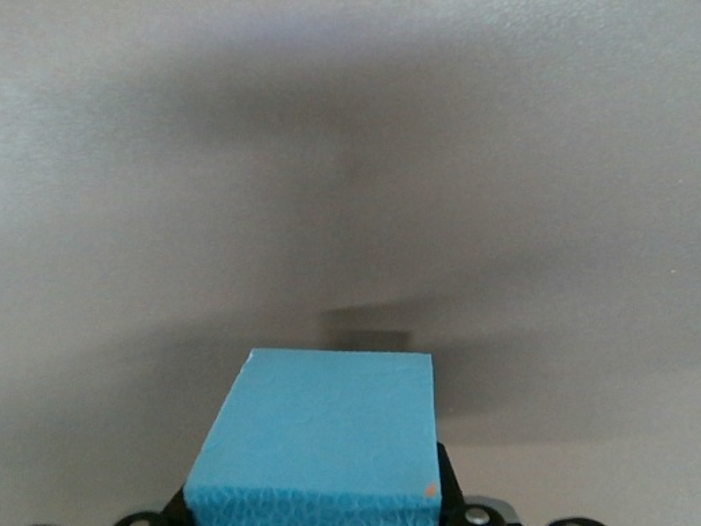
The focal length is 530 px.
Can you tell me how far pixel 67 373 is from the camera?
0.21m

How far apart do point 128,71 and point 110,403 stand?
0.13 metres

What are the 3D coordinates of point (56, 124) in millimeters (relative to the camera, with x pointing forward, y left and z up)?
(171, 95, 45)

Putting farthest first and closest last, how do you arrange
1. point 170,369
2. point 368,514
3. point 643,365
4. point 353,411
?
point 170,369, point 643,365, point 353,411, point 368,514

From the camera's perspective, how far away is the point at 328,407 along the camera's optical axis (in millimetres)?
145

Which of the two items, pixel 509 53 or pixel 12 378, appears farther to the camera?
pixel 12 378

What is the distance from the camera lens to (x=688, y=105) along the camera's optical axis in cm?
14.7

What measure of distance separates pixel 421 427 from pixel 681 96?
0.12m

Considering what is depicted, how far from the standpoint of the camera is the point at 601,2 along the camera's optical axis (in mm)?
140

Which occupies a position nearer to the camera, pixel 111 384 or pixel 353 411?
pixel 353 411

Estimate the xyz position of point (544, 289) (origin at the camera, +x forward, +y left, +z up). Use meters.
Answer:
(0.173, -0.065, -0.009)

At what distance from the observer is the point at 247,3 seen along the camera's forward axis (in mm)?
151

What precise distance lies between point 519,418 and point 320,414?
8.9cm

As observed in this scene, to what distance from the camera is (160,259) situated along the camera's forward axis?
0.19 meters

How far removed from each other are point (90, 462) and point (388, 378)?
6.01 inches

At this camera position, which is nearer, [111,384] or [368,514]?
[368,514]

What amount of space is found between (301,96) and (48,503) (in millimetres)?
220

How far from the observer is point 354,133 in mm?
162

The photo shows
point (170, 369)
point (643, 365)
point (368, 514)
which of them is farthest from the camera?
point (170, 369)

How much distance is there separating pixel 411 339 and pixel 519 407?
0.160ft

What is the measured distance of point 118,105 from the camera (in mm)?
166

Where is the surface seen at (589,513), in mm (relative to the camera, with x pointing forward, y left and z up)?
(207, -97, -102)

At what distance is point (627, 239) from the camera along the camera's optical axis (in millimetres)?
163
